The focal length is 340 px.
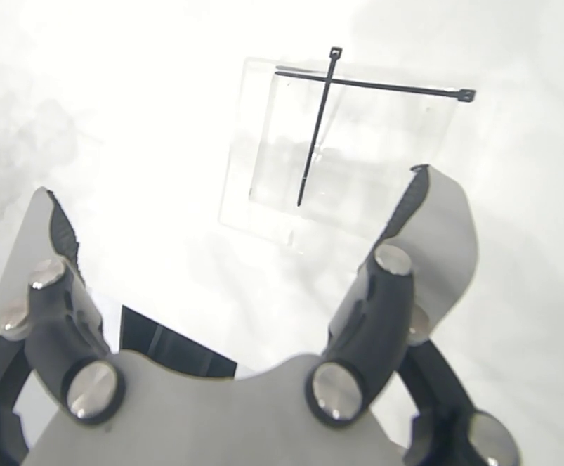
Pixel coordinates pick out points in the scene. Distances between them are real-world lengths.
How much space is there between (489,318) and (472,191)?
0.07 metres

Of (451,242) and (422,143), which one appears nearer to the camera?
(451,242)

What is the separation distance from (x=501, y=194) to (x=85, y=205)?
11.52 inches

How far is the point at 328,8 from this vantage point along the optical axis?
15.9 cm

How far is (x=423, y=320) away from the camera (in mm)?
87

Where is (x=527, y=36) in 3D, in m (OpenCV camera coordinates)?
(0.109, -0.090, 0.149)

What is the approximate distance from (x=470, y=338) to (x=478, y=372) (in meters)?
0.02

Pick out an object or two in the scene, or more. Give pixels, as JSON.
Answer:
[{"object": "clear plastic plate", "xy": [404, 136]}]

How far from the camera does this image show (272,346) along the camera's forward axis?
0.25 meters

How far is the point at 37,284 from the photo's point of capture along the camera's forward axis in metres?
0.07

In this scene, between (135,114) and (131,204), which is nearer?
(135,114)

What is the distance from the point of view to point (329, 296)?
226 mm

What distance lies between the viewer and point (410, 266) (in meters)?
0.08

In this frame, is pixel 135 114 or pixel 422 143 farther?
pixel 135 114

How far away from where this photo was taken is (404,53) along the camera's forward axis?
0.16 m

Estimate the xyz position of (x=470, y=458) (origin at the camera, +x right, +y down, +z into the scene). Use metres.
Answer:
(0.035, 0.041, 0.077)

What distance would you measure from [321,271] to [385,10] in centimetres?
15.4

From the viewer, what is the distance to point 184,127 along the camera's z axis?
206 mm
